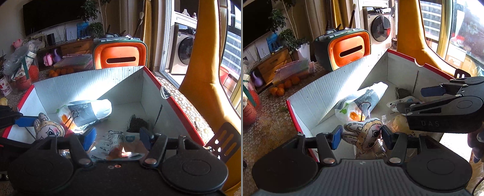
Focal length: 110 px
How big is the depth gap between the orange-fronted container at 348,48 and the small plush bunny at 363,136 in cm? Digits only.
23
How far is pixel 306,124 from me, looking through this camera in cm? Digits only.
23
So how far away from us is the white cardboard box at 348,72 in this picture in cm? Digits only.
24
